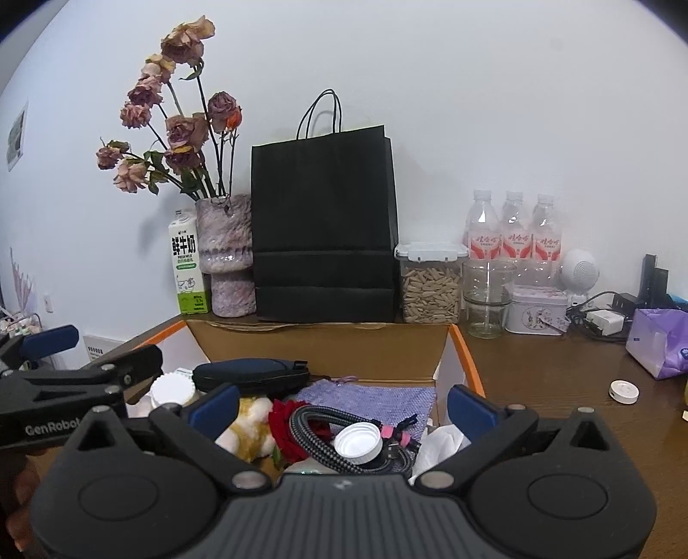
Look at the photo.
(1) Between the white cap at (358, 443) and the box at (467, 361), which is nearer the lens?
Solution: white cap
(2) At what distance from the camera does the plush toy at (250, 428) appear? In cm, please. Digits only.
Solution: 22.3
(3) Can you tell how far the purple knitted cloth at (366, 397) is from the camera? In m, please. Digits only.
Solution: 0.302
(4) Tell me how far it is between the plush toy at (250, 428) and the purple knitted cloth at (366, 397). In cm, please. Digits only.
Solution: 12.1
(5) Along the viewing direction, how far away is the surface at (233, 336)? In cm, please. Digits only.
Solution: 38.2
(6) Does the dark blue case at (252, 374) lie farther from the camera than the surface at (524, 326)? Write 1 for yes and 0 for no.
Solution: 0
